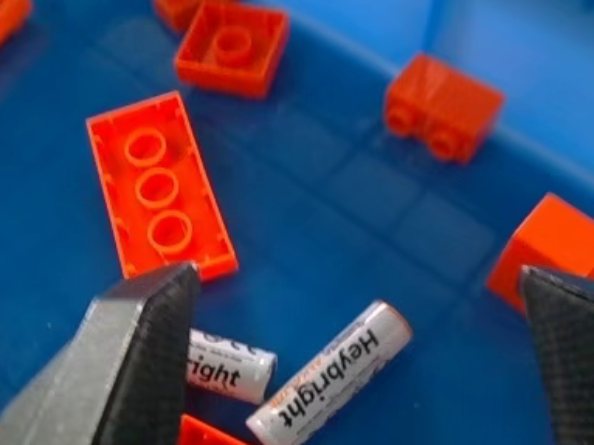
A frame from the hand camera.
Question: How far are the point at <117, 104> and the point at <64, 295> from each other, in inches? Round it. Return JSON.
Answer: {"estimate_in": 3}

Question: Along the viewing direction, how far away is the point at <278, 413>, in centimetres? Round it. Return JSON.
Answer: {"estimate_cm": 15}

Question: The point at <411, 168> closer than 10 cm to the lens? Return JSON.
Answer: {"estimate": false}

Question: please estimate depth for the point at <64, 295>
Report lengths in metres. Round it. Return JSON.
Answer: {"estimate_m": 0.17}

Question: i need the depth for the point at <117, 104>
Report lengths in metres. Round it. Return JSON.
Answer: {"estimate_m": 0.20}

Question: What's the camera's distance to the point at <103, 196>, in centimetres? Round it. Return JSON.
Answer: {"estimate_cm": 18}

